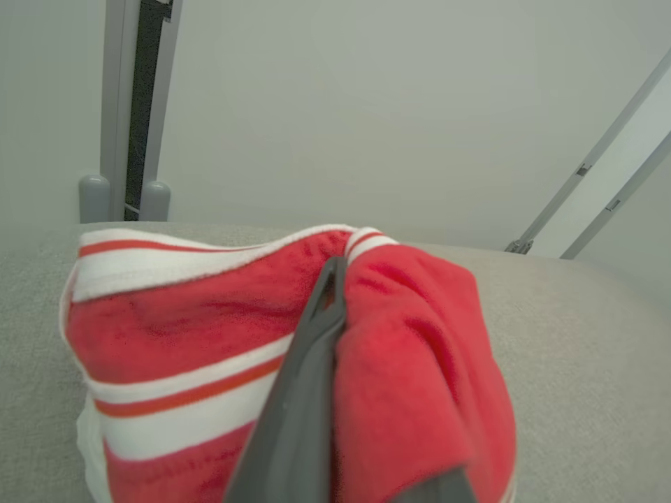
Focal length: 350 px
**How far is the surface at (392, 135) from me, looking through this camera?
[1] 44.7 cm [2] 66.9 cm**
[2] 66.9 cm

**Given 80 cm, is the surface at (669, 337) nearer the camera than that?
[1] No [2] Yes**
[2] Yes

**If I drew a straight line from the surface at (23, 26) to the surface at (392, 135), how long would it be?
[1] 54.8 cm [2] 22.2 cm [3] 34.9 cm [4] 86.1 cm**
[1] 54.8 cm

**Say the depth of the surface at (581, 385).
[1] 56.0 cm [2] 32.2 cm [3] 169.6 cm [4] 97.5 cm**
[2] 32.2 cm

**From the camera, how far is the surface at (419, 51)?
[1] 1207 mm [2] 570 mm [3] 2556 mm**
[2] 570 mm

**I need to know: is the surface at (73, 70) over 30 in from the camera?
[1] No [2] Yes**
[1] No

